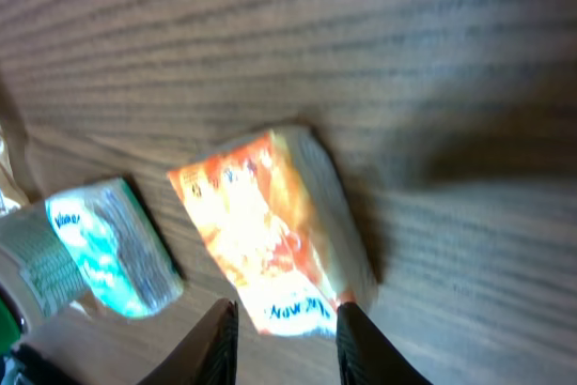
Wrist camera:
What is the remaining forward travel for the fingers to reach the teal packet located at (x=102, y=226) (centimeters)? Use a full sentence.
To be level with the teal packet located at (x=102, y=226), the gripper must still advance 7.4cm.

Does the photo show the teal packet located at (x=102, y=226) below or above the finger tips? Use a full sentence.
The teal packet located at (x=102, y=226) appears above the finger tips in the photo.

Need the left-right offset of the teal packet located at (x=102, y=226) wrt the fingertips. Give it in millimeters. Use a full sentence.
The off-center distance of the teal packet located at (x=102, y=226) from the gripper centerline is 95mm left.

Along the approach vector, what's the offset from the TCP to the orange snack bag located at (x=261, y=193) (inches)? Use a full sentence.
Ignoring sideways offset, the orange snack bag located at (x=261, y=193) is ahead of the fingertips along the gripper's axis by 1.0in.

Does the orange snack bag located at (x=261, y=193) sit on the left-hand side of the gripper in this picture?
Yes

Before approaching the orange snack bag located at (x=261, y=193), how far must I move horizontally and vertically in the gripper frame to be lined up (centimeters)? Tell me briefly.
Move 1.0cm left and 2.6cm up.

